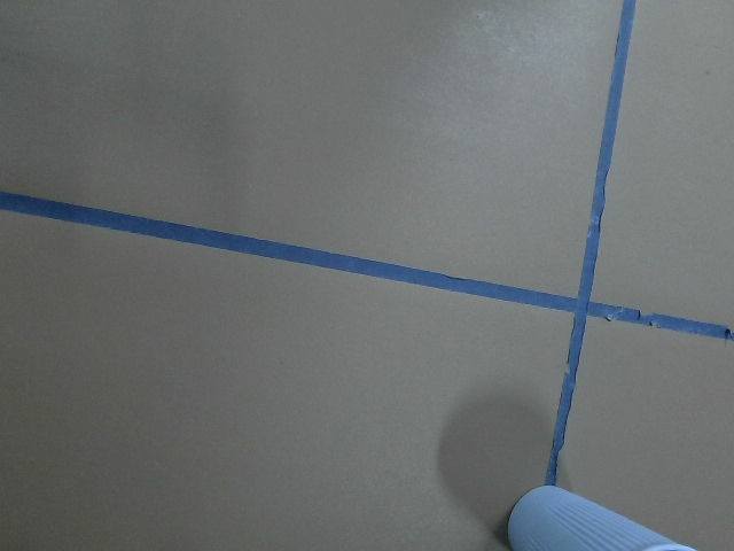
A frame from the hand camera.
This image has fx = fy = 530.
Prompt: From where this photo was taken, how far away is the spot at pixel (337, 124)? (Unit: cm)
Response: approximately 33.2 cm

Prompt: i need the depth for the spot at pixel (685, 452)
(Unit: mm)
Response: approximately 397 mm

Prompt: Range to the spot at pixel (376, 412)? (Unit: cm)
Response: approximately 34.3 cm

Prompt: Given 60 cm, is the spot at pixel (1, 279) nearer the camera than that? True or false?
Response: true

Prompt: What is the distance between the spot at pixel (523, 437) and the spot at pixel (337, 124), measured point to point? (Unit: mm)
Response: approximately 243 mm

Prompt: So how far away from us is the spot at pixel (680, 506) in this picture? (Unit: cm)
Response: approximately 39.7 cm

